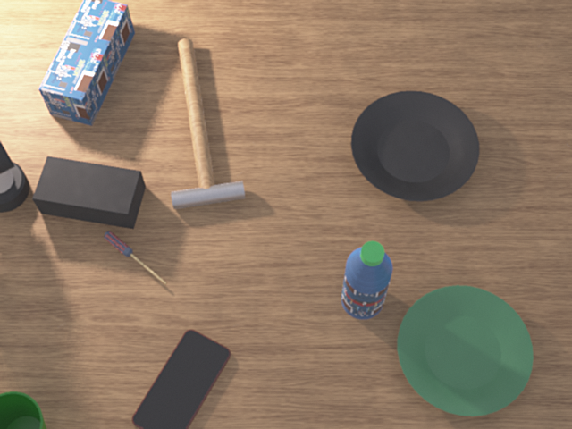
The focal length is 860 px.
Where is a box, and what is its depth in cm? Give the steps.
Pixel: (88, 61)
Opposite edges: (60, 46), (117, 73)
Span in pixels = √((117 - 60)² + (73 - 46)²) = 63 px
True span ≈ 10.2 cm
Distance = focal length · true span / span in pixels = 860 · 10.2 / 63 = 139.2 cm
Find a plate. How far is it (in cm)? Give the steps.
Pixel: (465, 350)
Opposite edges: (398, 350), (532, 350)
Span in pixels = 532 - 398 = 134 px
True span ≈ 18.7 cm
Distance = focal length · true span / span in pixels = 860 · 18.7 / 134 = 120.0 cm
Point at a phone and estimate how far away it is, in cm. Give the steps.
Pixel: (182, 383)
Opposite edges: (159, 373), (204, 400)
Span in pixels = √((204 - 159)² + (400 - 373)²) = 52 px
True span ≈ 7.4 cm
Distance = focal length · true span / span in pixels = 860 · 7.4 / 52 = 122.4 cm
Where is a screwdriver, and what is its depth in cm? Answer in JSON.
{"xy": [127, 251], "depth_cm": 127.4}
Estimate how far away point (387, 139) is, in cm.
136.8
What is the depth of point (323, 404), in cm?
118.7
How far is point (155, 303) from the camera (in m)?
1.253
